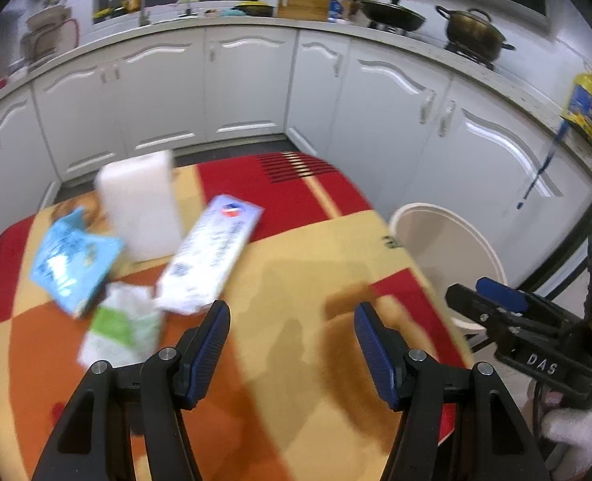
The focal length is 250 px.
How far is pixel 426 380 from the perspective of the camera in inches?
2.35

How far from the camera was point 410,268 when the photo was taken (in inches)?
9.06

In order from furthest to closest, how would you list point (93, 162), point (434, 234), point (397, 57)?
point (93, 162)
point (397, 57)
point (434, 234)

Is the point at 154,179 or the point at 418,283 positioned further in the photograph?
the point at 418,283

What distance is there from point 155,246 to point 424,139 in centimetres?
67.9

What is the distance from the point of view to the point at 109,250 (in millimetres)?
152

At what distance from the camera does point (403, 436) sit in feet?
0.138

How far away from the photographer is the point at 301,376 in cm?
15.1

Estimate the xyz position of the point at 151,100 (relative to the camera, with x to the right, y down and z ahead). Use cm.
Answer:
(-68.8, -68.0, 90.1)

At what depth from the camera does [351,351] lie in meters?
0.167

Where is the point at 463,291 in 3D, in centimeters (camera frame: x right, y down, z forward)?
(11.7, 3.4, 14.2)

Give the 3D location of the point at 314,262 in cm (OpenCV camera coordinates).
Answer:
(1.6, 1.9, 21.8)

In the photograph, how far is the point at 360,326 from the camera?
0.351 feet

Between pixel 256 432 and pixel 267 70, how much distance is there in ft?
4.473

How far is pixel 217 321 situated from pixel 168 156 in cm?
12.3

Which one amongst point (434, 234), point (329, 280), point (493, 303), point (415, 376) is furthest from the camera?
point (434, 234)

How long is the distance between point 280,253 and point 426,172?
1.906 feet

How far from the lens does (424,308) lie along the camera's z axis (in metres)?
0.201

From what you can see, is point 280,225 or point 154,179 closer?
point 154,179

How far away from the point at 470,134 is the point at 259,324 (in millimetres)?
610

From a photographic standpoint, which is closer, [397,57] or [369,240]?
[369,240]

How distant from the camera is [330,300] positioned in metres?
0.194
